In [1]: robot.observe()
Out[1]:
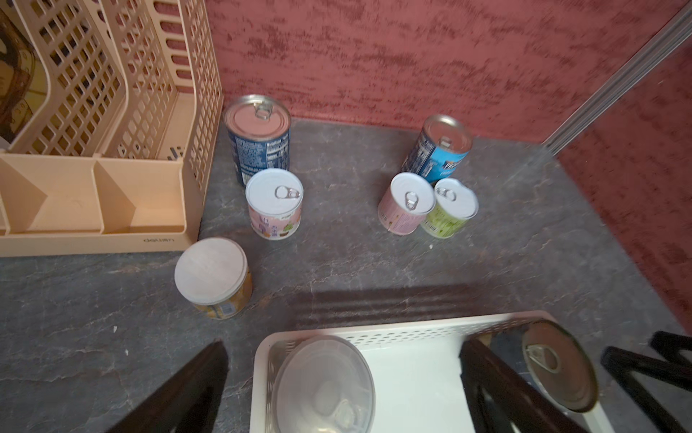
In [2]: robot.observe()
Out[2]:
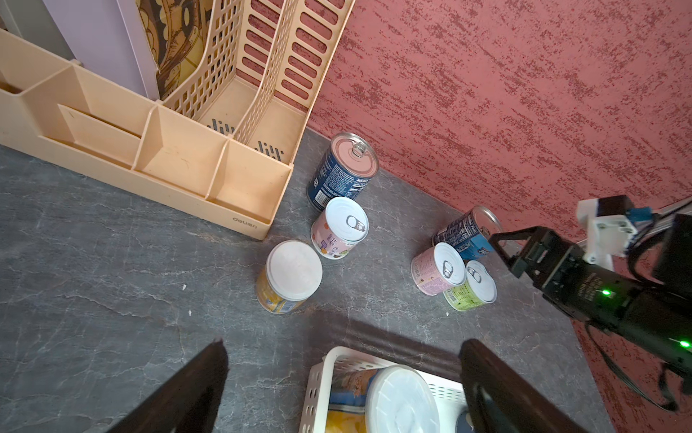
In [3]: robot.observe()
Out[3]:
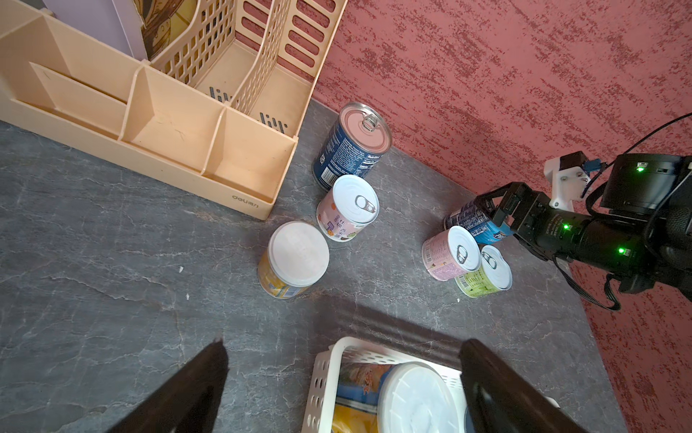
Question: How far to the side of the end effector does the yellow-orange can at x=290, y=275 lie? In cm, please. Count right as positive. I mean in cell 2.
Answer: -5.9

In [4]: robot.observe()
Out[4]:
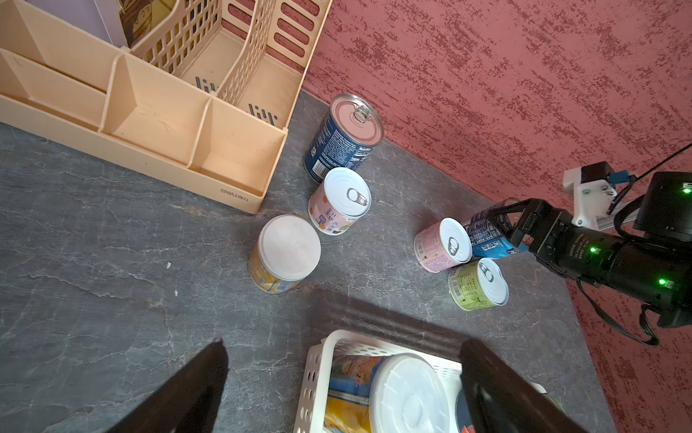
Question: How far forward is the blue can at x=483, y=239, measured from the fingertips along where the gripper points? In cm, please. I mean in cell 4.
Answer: 28.7

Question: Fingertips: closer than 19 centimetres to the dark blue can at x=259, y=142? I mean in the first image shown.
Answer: No

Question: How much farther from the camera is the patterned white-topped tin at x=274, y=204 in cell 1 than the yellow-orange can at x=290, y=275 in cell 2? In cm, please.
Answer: 4.7

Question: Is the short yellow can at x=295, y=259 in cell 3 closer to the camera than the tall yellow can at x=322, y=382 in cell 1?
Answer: No

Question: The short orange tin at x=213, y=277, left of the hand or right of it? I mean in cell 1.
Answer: left

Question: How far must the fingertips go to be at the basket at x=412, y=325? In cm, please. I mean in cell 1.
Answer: 18.7

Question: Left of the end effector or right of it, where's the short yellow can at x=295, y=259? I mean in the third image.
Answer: left

